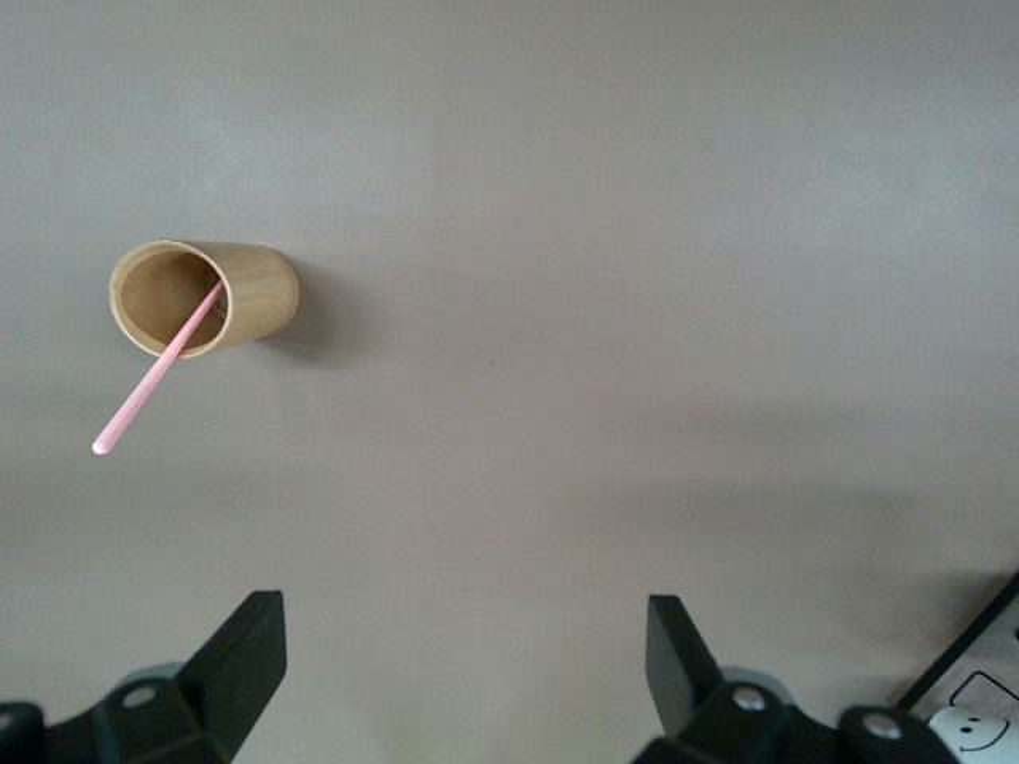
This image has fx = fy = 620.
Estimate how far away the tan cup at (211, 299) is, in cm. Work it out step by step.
Real size ≈ 13.6 cm
Edges: (110, 297), (296, 302)
Size in the image = √((296 - 110)² + (302 - 297)²) = 186 px
Depth = focal length · real size / size in the image = 620 · 13.6 / 186 = 45.3 cm
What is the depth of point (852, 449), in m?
0.548
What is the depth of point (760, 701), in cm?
10.2
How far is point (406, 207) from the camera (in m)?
0.512
